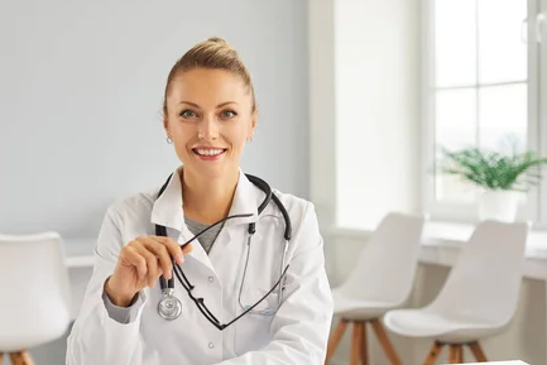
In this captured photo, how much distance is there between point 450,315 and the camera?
150 inches

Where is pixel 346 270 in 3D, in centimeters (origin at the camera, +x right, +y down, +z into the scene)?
(34, 42, 474)

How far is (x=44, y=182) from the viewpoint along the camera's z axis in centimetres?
443

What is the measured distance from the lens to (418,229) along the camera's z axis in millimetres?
4114

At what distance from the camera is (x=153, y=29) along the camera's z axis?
466 cm

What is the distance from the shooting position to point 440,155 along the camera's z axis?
16.1ft

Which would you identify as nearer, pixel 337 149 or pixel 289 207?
pixel 289 207

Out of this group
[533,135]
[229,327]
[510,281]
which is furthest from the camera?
[533,135]

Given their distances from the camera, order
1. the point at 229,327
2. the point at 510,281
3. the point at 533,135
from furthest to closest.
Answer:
the point at 533,135 > the point at 510,281 > the point at 229,327

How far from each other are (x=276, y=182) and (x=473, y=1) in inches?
49.6

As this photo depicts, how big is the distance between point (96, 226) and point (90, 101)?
1.85ft

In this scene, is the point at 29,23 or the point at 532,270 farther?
the point at 29,23

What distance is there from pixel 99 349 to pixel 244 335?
305 millimetres

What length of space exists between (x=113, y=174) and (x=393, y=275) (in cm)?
135

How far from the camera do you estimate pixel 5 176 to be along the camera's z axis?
4.35 metres

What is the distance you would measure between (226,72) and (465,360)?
7.78 ft

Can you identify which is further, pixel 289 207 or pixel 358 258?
pixel 358 258

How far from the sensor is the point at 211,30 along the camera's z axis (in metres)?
4.81

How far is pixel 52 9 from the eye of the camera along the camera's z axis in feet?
14.6

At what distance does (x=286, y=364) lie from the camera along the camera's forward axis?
1749mm

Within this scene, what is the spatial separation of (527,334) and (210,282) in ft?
7.22

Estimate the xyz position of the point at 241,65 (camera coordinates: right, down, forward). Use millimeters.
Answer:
(-62, -231, 1991)

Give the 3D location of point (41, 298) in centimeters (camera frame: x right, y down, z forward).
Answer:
(-82, 41, 353)
